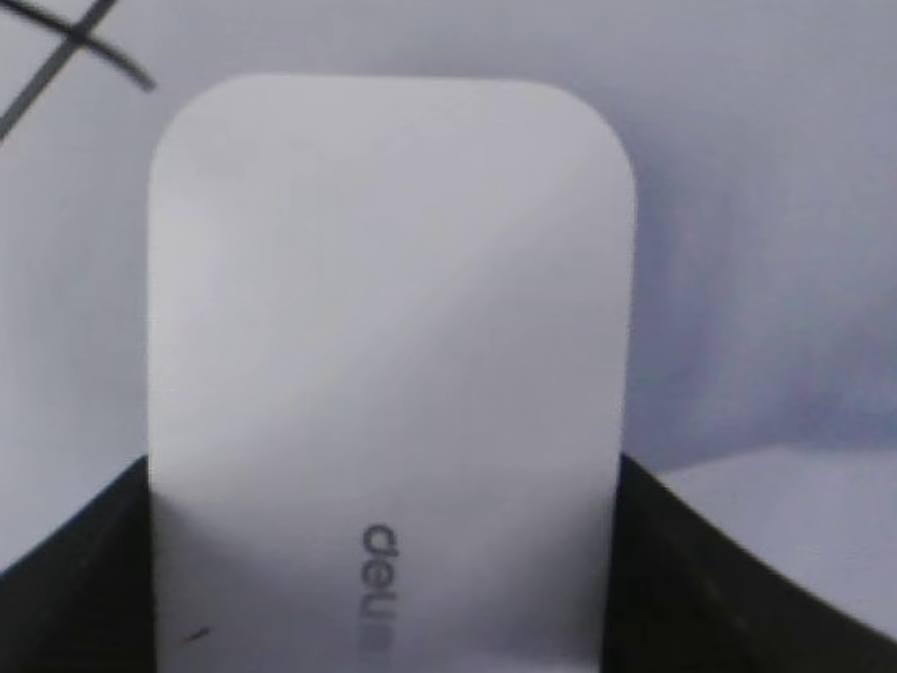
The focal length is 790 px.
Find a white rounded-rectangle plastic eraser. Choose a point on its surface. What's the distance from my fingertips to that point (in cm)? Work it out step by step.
Where the fingertips would meet: pixel (376, 499), depth ≈ 12.1 cm
White rounded-rectangle plastic eraser: pixel (389, 270), depth ≈ 10.0 cm
Forward = object depth - fingertip depth = 10.0 - 12.1 = -2.1 cm
Right of the fingertips ≈ 0.2 cm
Down from the fingertips ≈ -3.3 cm
Distance = √(forward² + right² + down²) = √((-2.1)² + 0.2² + (-3.3)²) = 3.9 cm
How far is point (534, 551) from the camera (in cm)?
10.5
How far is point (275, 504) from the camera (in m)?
0.103
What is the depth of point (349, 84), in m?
0.098
